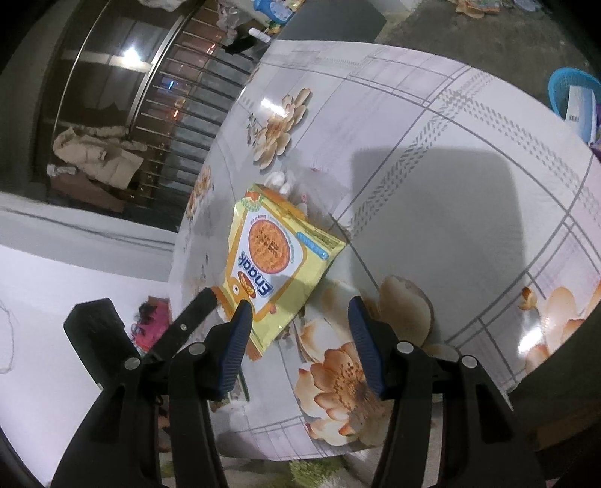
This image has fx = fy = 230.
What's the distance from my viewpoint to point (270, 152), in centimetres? 24.9 centimetres
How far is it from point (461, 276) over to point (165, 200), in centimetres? 284.0 centimetres
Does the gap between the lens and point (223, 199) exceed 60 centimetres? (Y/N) N
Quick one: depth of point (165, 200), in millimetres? 2349 millimetres
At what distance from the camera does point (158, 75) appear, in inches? 56.4 inches
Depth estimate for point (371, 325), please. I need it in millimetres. 91 millimetres
